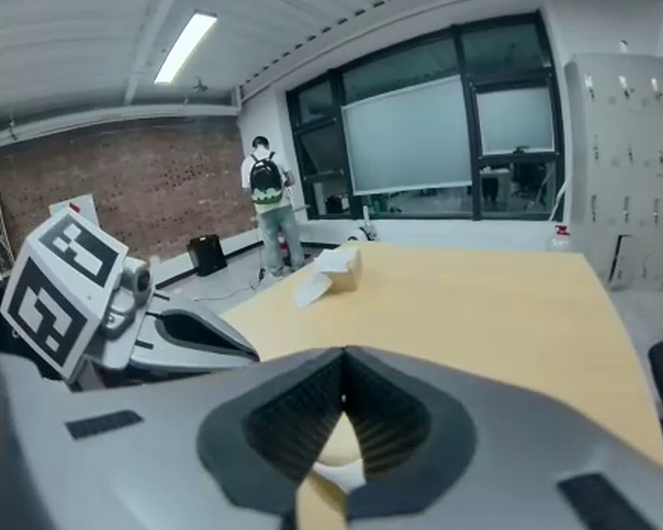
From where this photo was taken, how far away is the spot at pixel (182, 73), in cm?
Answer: 208 centimetres
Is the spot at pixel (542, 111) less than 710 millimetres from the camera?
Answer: No
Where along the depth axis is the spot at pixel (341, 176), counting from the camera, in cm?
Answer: 312 centimetres
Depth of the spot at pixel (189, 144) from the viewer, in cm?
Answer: 298 centimetres
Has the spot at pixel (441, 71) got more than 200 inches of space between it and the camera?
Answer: No
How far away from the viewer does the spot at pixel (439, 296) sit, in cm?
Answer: 57 centimetres
